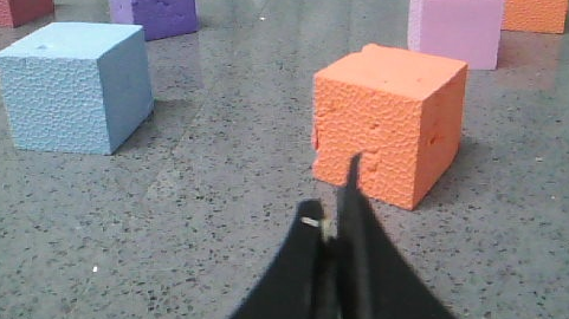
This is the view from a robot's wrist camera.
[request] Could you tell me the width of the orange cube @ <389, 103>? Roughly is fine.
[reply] 83 mm
